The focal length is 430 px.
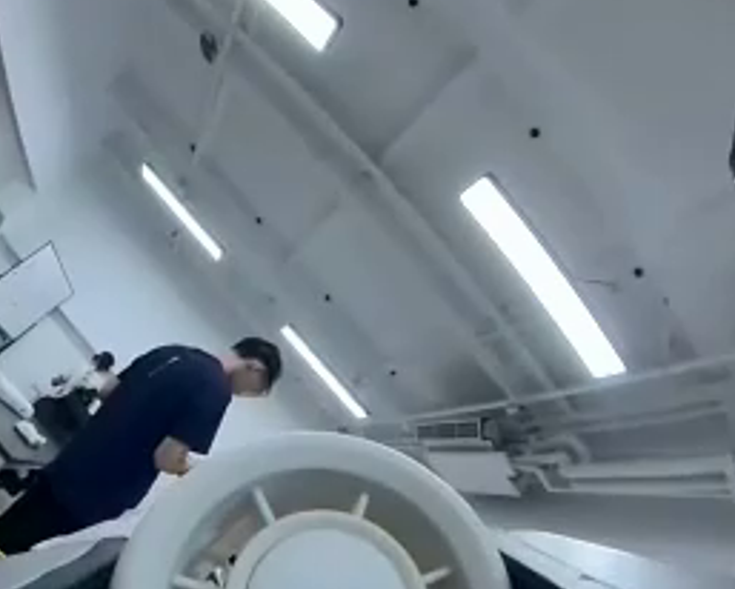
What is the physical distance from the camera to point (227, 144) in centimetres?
397.6

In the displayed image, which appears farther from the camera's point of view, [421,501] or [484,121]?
[484,121]

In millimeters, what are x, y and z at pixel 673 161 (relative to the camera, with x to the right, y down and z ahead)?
(1720, -754, 2198)

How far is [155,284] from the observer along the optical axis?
191.58 inches

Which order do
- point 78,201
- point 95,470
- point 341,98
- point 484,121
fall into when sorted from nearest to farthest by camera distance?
point 95,470, point 484,121, point 341,98, point 78,201

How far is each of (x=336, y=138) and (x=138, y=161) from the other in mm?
3067

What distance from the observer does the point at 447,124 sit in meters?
2.863

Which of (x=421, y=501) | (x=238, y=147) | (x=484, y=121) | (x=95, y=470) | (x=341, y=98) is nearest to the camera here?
(x=421, y=501)

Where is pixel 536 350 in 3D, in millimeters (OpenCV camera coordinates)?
(1355, 431, 3396)

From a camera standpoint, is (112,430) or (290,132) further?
(290,132)

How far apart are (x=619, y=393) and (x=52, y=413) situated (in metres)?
4.019

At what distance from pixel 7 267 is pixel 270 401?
3605 mm

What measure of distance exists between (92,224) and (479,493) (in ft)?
17.476

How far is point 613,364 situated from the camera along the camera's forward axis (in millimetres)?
2133

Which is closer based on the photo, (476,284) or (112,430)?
(112,430)

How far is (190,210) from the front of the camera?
398.5 cm

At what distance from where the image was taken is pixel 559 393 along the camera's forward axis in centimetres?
271.7

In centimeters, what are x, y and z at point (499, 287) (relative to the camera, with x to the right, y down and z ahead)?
(102.5, -6.1, 336.3)

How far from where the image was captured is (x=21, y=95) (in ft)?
10.340

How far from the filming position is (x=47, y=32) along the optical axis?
9.352ft

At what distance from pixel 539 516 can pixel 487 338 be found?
1.571 meters

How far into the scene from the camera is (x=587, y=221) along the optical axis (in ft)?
8.867

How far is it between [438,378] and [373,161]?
2.179 m
